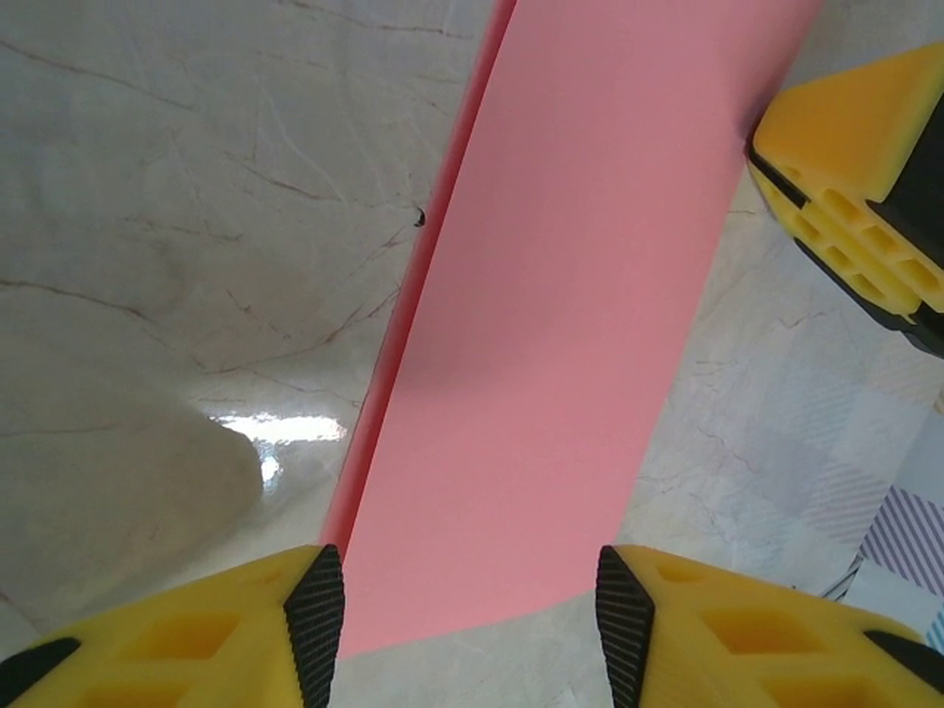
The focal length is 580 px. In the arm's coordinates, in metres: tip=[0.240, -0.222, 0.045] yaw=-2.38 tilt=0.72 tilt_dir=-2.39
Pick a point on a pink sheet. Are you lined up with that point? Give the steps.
Pink sheet: at (601, 162)
Where the gripper would land if lowered vertically: (367, 486)
Gap right in the image ≈ 0.061 m
Gap up in the image ≈ 0.055 m
Image right, in the arm's axes = (cos(yaw), sin(yaw)) = (cos(-2.38), sin(-2.38)) = (-0.724, -0.690)
Image up, in the arm's axes = (-sin(yaw), cos(yaw)) = (0.690, -0.724)
Move = gap right × image right + gap up × image up = 0.061 × (-0.724, -0.690) + 0.055 × (0.690, -0.724) = (-0.006, -0.082) m
Target = tip + move = (0.240, -0.222) + (-0.006, -0.082) = (0.234, -0.304) m
Distance to move = √((-0.006)² + (-0.082)²) = 0.082 m
Lined up (within 0.02 m)? 0.082 ≥ 0.02, so no
